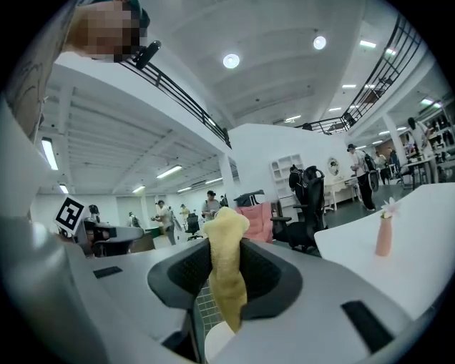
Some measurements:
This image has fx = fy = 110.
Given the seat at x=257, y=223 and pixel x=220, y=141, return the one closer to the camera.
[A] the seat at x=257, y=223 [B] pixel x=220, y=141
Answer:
A
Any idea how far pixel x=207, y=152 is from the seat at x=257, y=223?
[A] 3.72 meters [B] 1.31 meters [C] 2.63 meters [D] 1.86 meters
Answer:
C
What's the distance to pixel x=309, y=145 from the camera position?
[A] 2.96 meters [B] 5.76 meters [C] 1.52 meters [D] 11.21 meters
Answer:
A
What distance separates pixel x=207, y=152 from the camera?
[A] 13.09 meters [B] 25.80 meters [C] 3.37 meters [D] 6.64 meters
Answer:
C
